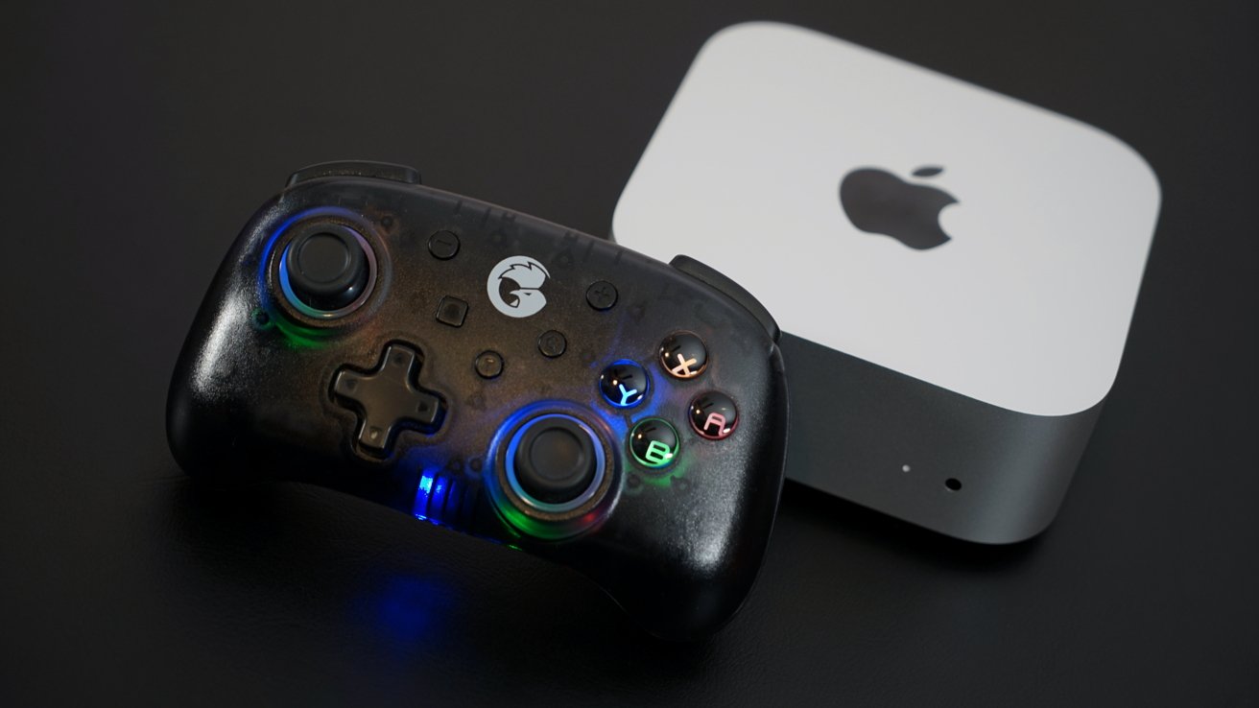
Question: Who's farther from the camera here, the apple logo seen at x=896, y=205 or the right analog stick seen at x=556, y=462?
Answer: The apple logo

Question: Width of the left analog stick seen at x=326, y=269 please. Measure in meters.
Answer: 0.02 m

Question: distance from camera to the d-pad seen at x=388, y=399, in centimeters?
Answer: 50 cm

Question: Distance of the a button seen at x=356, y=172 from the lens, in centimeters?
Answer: 53 cm

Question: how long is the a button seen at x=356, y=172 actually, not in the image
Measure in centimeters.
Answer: 3 cm

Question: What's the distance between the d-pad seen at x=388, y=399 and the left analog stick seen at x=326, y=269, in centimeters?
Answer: 3 cm

